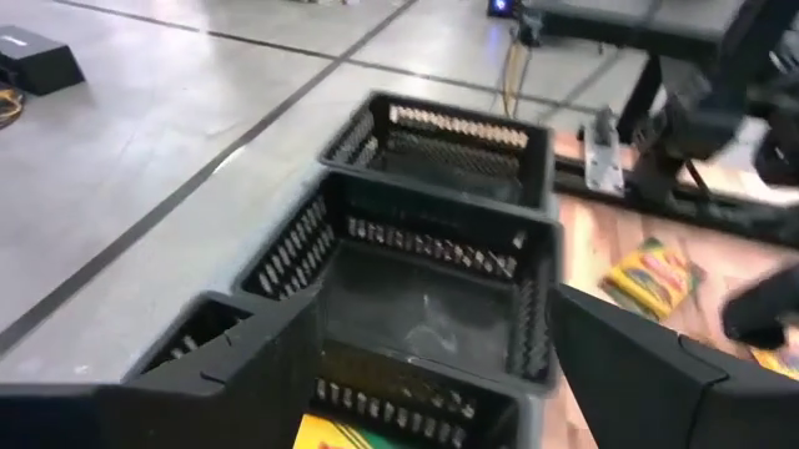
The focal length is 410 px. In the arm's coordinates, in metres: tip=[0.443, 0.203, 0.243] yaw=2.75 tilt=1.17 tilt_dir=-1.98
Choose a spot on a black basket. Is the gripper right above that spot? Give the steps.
Black basket: at (478, 154)
Where the gripper would land: below the image
Gap right in the image: about 0.058 m
Gap up in the image: about 0.229 m
Image right, in the arm's axes = (cos(yaw), sin(yaw)) = (cos(2.75), sin(2.75)) = (-0.924, 0.382)
Image up, in the arm's axes = (-sin(yaw), cos(yaw)) = (-0.382, -0.924)
Move = gap right * image right + gap up * image up = 0.058 * (-0.924, 0.382) + 0.229 * (-0.382, -0.924) = (-0.141, -0.189) m
Goal = tip + move = (0.443, 0.203) + (-0.141, -0.189) = (0.302, 0.014) m
Length of the move = sqrt((-0.141)^2 + (-0.189)^2) = 0.236 m
Lined up (within 0.02 m)? 0.236 >= 0.02, so no
